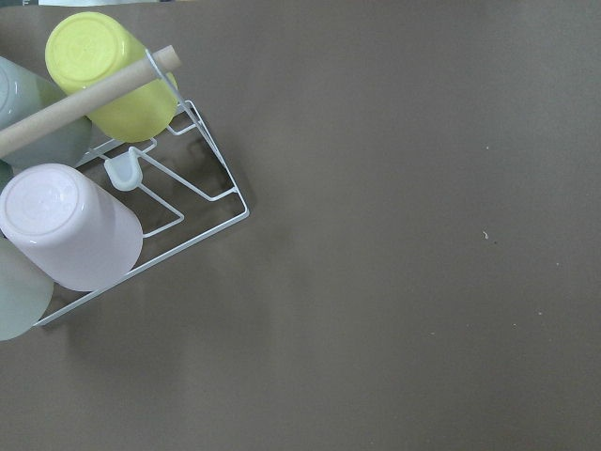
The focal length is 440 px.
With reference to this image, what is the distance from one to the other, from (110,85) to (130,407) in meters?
0.282

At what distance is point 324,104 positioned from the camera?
44.0cm

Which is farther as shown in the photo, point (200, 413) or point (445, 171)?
point (445, 171)

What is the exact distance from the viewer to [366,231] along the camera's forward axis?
41.5cm

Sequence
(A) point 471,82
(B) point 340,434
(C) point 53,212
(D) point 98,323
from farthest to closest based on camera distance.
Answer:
(A) point 471,82 > (D) point 98,323 > (B) point 340,434 > (C) point 53,212

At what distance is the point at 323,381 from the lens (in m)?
0.391

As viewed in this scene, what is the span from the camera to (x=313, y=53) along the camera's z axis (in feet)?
1.481

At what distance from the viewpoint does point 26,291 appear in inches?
12.12

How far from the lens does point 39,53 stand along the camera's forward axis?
18.16 inches

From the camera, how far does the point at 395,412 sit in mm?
384

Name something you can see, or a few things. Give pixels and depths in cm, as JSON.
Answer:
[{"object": "cup rack", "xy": [202, 179], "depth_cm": 42.9}]

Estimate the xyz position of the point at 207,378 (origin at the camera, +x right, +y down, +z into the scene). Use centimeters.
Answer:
(-8.5, 13.6, 39.5)

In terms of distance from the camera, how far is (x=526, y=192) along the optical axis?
417 mm

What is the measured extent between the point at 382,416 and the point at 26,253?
306 mm

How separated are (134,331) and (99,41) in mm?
250

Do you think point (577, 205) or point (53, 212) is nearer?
point (53, 212)

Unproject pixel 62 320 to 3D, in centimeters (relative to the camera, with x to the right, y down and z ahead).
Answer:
(-22.4, 8.7, 40.9)

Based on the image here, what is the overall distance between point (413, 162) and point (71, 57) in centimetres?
29.9
